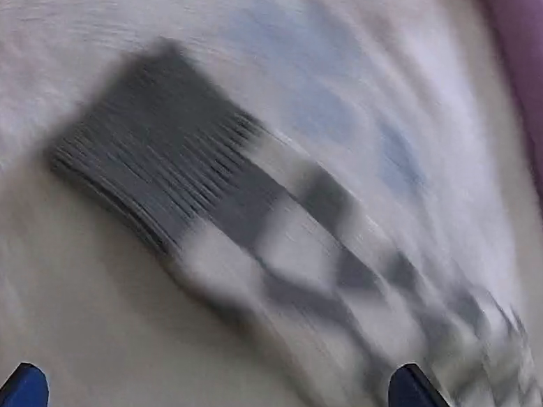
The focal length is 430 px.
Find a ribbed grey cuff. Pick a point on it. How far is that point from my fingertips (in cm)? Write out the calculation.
Where the fingertips would meet: at (216, 351), depth: about 13.1 cm
Ribbed grey cuff: at (157, 150), depth: about 18.1 cm
Ahead = object depth - fingertip depth = 18.1 - 13.1 = 5.0 cm
Right of the fingertips: about -2.6 cm
Down from the fingertips: about -7.3 cm
Straight-line distance = sqrt(ahead^2 + right^2 + down^2) = sqrt(5.0^2 + (-2.6)^2 + (-7.3)^2) = 9.2 cm
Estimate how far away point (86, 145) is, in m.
0.176
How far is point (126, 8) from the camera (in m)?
0.181
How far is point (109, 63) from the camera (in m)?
0.181
